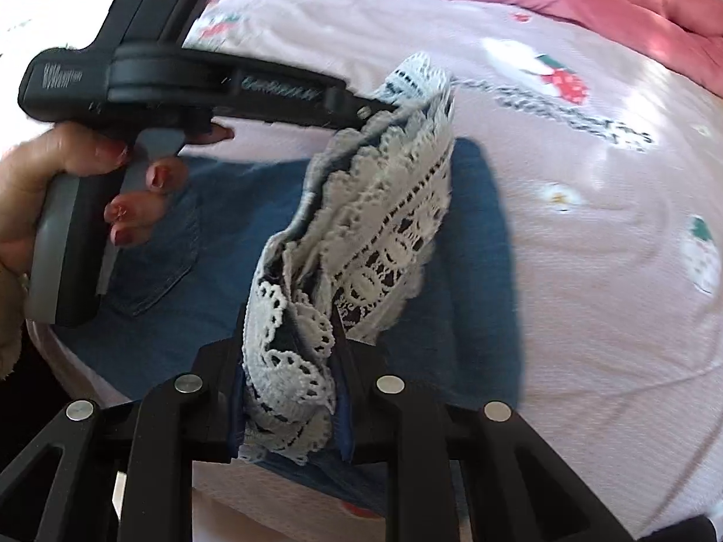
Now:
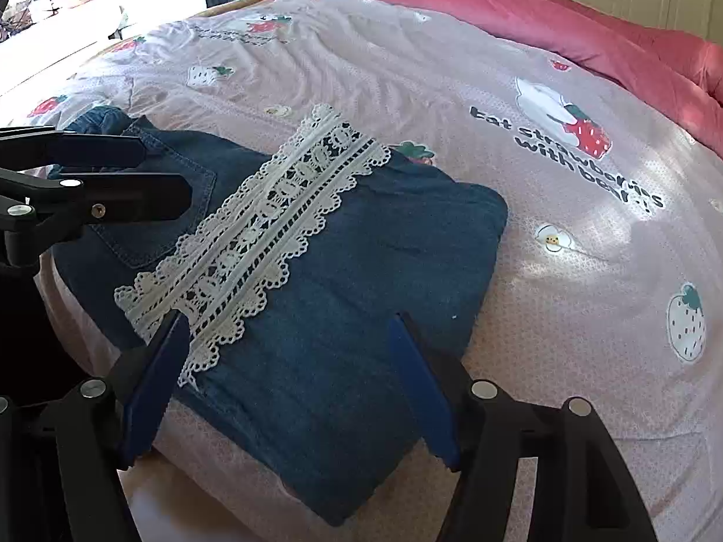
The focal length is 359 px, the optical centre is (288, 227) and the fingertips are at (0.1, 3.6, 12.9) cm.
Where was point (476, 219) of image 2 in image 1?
[476, 190]
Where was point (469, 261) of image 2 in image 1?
[483, 235]
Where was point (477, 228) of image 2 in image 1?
[480, 200]
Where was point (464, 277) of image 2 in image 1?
[483, 253]
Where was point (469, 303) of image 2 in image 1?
[496, 279]
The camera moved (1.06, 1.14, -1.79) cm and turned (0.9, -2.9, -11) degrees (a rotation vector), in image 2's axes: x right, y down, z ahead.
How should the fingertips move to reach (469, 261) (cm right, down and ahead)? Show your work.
Match in image 1: (483, 235)
Lens distortion: too large to triangulate
Estimated depth ≈ 18.5 cm
Right of the camera ≈ 10.3 cm
Down from the camera ≈ 1.9 cm
From the fingertips = (right, down, depth) - fingertips = (10.3, 1.9, 18.5) - (0.1, 3.6, 12.9) = (10.2, -1.7, 5.6) cm
Between the fingers? no
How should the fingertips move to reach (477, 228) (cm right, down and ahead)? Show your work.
Match in image 1: (480, 200)
Lens distortion: too large to triangulate
Estimated depth ≈ 19.8 cm
Right of the camera ≈ 11.6 cm
Down from the camera ≈ 0.1 cm
From the fingertips = (right, down, depth) - fingertips = (11.6, 0.1, 19.8) - (0.1, 3.6, 12.9) = (11.5, -3.5, 6.9) cm
Between the fingers? no
